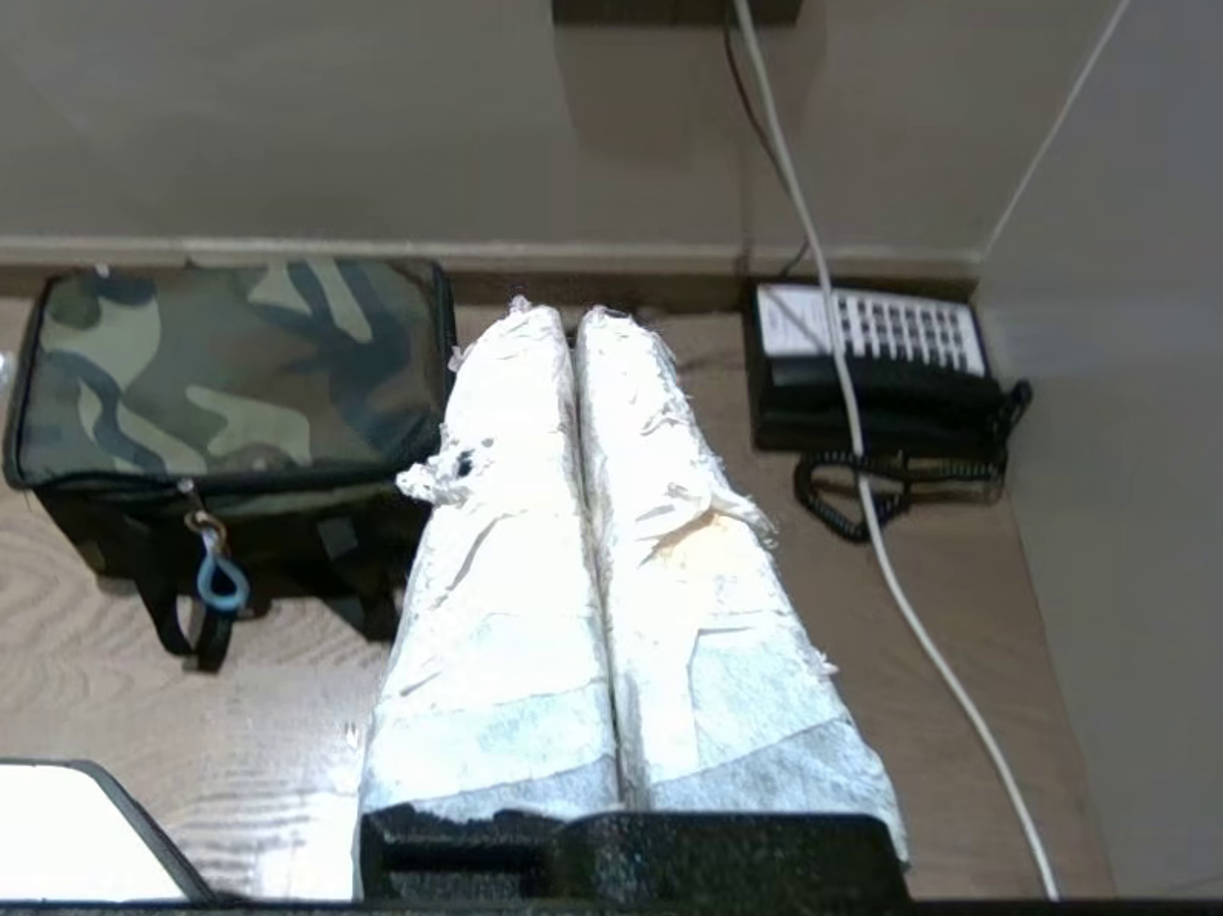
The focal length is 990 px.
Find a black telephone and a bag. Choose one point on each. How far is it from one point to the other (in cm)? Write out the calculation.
Black telephone: pixel (940, 411), depth ≈ 85.4 cm
Bag: pixel (230, 388), depth ≈ 72.6 cm
Difference across the image ≈ 58.6 cm
Depth difference = 85.4 − 72.6 = 12.8 cm
Total distance = √(difference across the image² + depth difference²) = √(58.6² + 12.8²) = 60.0 cm
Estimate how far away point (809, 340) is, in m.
0.901
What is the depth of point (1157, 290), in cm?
65.9
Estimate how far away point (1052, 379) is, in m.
0.798
